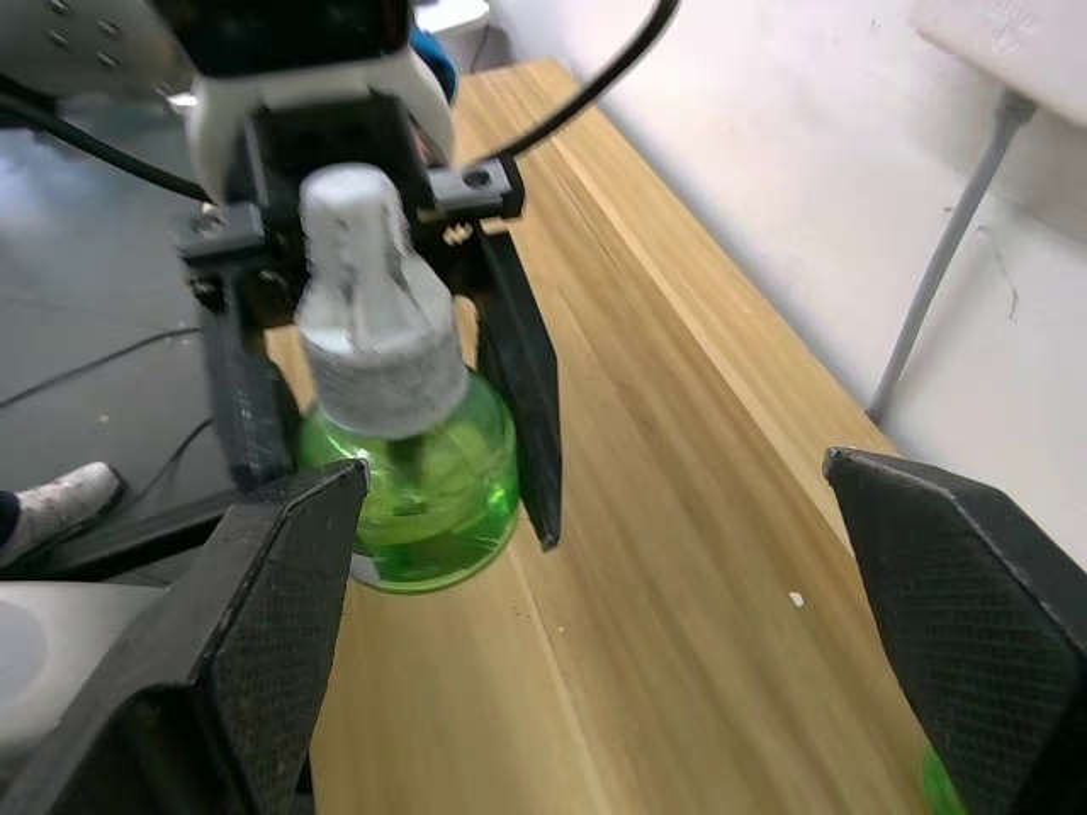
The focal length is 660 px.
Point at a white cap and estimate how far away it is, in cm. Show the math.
Position in the image: (376, 321)
Edges: (333, 167), (409, 435)
Apparent size = sqrt((409 - 333)^2 + (435 - 167)^2) = 279 px
Actual size ≈ 4.7 cm
Depth = focal length * actual size / apparent size = 660 * 4.7 / 279 = 11.1 cm
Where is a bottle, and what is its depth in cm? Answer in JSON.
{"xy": [401, 406], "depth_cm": 11.6}
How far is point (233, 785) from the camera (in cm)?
6.0
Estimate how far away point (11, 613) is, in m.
0.308
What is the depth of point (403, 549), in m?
0.130
